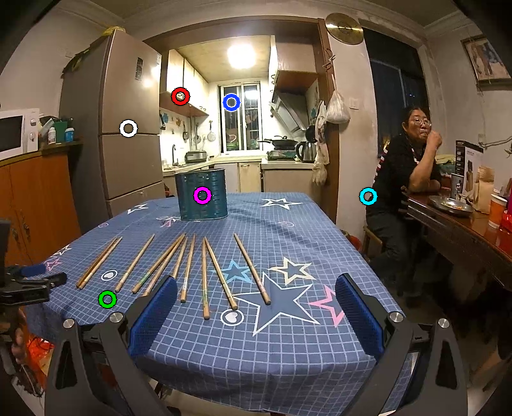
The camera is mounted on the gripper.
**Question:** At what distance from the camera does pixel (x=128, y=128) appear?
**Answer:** 88.4 centimetres

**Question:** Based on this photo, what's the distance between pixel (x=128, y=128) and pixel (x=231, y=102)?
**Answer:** 285.5 centimetres

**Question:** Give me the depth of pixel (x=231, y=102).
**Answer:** 320.7 centimetres

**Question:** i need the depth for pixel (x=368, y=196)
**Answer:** 140.7 centimetres

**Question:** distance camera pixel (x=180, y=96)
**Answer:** 193.6 centimetres

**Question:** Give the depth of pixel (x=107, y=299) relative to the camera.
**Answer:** 22.1 centimetres

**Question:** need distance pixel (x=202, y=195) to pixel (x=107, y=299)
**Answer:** 37.5 centimetres

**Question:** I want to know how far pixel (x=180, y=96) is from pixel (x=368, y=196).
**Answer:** 228.6 centimetres

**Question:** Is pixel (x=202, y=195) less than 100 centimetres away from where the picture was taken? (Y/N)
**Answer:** Y

